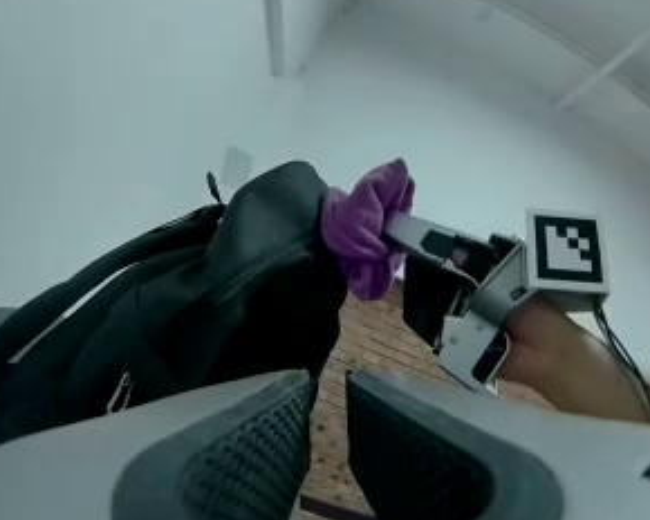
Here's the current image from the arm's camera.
What's farther from the viewpoint: pixel [344, 36] or pixel [433, 440]? pixel [344, 36]
Please report the distance between the lens and pixel [355, 142]. 183.7 cm
What is the distance between the camera and pixel [75, 126]? 64.0 cm
Which would the camera see as farther away: pixel [205, 93] or pixel [447, 319]? pixel [205, 93]
Can you tell if pixel [480, 305] is more than 40 cm away from the camera? nope
Find the real distance, not the image one, between pixel [355, 142] and pixel [480, 305]. 174.7 cm
Using depth, how far is pixel [447, 319] from pixel [344, 36]? 222.7 cm
